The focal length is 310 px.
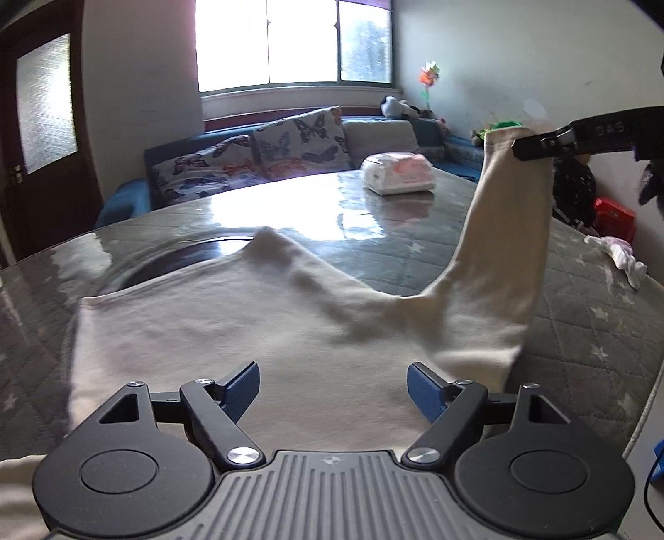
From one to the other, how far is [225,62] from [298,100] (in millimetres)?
763

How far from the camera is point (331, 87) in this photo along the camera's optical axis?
242.2cm

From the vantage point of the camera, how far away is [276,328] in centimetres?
24.6

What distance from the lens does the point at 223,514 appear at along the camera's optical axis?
1.61 inches

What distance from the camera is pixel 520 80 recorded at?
154.6 centimetres

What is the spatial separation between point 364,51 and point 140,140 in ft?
7.770

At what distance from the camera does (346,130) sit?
6.341 ft

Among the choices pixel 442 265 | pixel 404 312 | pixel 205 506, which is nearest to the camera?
pixel 205 506

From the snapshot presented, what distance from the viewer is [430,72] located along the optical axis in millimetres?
2043

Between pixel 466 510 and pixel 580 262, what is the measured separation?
1.447 feet

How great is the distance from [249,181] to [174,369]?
159.1 centimetres

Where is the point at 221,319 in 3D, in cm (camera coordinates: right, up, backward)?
(-9.8, -2.3, -25.8)

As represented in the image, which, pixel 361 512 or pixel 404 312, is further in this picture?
pixel 404 312

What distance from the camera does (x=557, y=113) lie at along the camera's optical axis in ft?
4.645

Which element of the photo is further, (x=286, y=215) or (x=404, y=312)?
(x=286, y=215)

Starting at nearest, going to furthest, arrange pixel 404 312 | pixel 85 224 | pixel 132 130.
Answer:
pixel 404 312, pixel 132 130, pixel 85 224

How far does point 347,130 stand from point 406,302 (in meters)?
2.038

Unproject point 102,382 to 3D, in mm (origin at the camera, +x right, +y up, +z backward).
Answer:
(-185, -71, -188)

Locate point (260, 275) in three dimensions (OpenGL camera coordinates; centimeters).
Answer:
(-7.6, 1.9, -31.5)

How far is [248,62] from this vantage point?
6.781 ft

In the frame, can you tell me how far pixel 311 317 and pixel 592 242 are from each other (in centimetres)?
44.0

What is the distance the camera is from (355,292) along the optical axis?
0.263m

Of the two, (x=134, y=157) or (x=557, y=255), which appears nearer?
(x=557, y=255)
